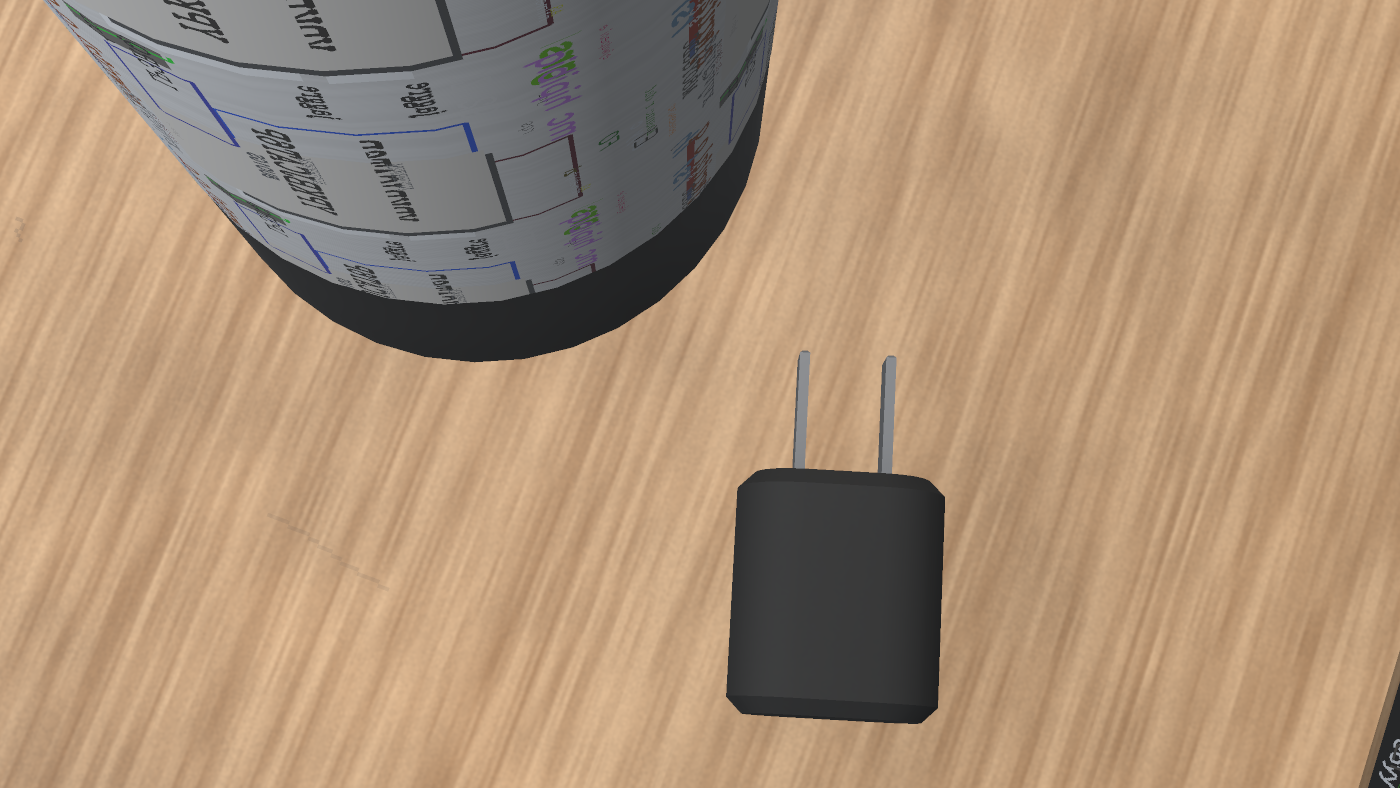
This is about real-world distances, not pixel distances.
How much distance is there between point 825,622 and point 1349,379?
95 millimetres

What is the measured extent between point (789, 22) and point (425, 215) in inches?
4.34

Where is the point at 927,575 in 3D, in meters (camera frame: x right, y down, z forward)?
(0.032, 0.026, 0.277)

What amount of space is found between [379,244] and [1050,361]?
4.58 inches

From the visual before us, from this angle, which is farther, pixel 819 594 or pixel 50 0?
pixel 819 594

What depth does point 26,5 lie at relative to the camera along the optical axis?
1.024 ft

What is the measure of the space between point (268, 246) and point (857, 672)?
99mm

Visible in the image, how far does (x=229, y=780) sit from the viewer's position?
0.291 m

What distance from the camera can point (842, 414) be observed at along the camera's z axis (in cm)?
30.2

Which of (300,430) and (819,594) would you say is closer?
(819,594)

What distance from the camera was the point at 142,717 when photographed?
0.292 metres

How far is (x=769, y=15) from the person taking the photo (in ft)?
0.793

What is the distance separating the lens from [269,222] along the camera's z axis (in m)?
0.240

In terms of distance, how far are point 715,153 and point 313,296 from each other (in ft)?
0.222

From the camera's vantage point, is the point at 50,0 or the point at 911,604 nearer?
the point at 50,0

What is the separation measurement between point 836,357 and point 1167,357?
0.051 m

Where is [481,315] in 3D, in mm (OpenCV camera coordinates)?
(-30, -11, 272)

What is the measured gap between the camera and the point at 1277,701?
11.60 inches

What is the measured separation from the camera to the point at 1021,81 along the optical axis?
0.312 m

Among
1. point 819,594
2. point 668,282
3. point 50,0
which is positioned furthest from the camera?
point 668,282

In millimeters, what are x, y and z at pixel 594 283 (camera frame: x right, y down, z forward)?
(-15, -15, 271)

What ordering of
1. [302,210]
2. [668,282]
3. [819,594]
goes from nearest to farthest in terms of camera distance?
1. [302,210]
2. [819,594]
3. [668,282]

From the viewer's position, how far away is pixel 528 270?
9.90 inches
